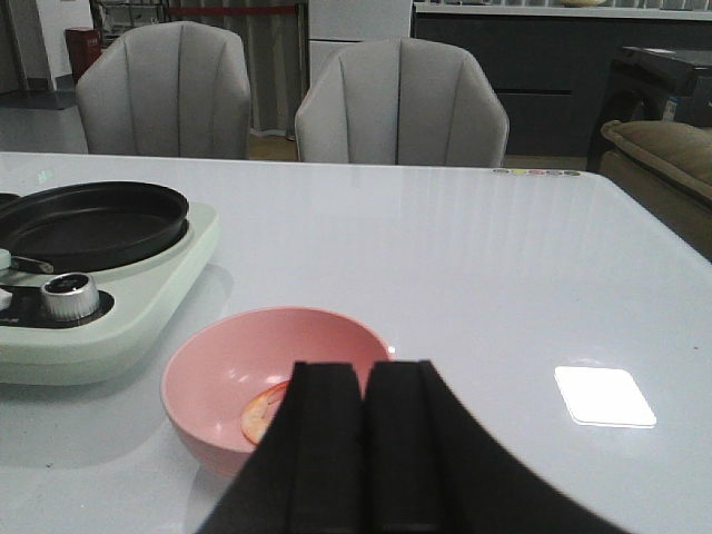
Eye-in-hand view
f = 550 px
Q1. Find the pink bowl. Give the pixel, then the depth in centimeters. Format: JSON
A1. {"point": [240, 358], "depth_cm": 37.2}

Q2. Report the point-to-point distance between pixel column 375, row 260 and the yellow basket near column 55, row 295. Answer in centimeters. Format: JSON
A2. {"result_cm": null}

